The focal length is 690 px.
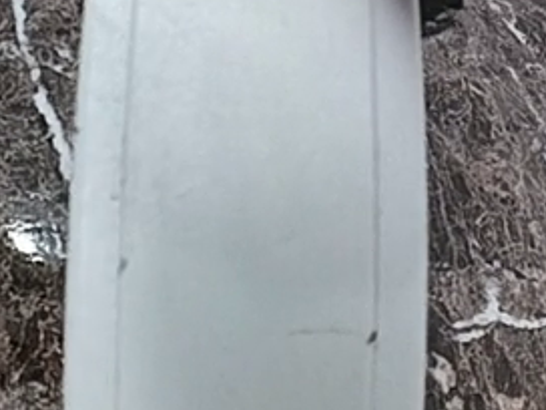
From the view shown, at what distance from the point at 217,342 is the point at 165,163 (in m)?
0.018

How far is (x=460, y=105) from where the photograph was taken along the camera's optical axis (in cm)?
33.2

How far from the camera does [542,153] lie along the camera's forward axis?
1.128ft

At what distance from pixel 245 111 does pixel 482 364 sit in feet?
0.732

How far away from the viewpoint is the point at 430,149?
307mm

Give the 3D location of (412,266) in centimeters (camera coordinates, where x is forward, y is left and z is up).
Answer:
(6.8, -1.4, -0.6)

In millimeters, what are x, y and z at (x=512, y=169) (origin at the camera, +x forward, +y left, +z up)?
(326, -118, 17)

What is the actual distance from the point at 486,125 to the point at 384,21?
0.918ft

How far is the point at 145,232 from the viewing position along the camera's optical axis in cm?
6.7

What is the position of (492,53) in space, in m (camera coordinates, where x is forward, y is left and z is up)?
(0.370, -0.125, 0.085)

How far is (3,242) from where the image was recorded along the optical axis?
0.206m

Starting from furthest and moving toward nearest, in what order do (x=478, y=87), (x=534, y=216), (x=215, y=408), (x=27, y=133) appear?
1. (x=478, y=87)
2. (x=534, y=216)
3. (x=27, y=133)
4. (x=215, y=408)

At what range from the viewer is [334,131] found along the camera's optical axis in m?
0.069

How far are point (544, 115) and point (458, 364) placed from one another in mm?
172

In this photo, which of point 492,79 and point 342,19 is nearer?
point 342,19

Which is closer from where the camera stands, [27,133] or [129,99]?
[129,99]

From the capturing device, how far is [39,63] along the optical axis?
9.57 inches

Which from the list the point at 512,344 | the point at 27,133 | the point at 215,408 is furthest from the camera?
the point at 512,344

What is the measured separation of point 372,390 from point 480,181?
26.4 centimetres

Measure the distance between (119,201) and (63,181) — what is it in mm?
168

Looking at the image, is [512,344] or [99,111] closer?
[99,111]

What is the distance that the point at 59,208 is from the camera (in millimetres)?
220

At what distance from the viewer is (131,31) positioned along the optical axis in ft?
0.230
